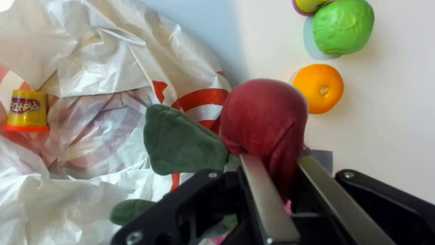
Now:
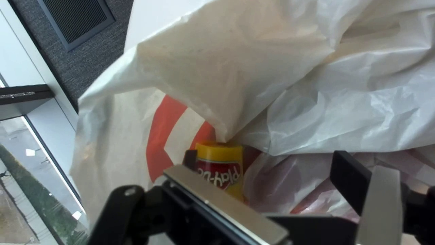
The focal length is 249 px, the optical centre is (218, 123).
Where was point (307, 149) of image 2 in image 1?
[76, 93]
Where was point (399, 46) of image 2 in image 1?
[102, 42]
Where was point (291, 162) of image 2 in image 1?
[77, 104]
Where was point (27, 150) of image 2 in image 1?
out of view
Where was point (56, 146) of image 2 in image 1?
out of view
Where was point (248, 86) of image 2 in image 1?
[40, 57]
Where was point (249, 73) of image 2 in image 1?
[38, 50]
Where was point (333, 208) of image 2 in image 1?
[105, 132]
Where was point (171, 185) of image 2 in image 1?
on the gripper
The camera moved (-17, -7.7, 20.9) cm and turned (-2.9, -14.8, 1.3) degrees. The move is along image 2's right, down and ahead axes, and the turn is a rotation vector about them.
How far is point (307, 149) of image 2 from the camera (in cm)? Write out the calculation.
Same point in image 1: (76, 93)
Lens distortion: small
Corrected for the turn = (76, 93) rotated by (2.9, 14.8, -1.3) degrees = (150, 86)
Parallax in x = 150 − 307 = -157 px
Pixels from centre = 150 − 218 = -68 px
Depth = (focal length × move right − pixels from centre × move ahead) / parallax = (249 × (-17) − (-68) × 20.9) / (-157) = (-4233 − (-1421.2)) / (-157) = -2811.8 / (-157) = 17.9 cm
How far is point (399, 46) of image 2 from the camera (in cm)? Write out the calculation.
Same point in image 1: (102, 42)
Lens distortion: small
Corrected for the turn = (102, 42) rotated by (2.9, 14.8, -1.3) degrees = (170, 37)
Parallax in x = 170 − 399 = -229 px
Pixels from centre = 170 − 218 = -48 px
Depth = (focal length × move right − pixels from centre × move ahead) / parallax = (249 × (-17) − (-48) × 20.9) / (-229) = (-4233 − (-1003.2)) / (-229) = -3229.8 / (-229) = 14.1 cm
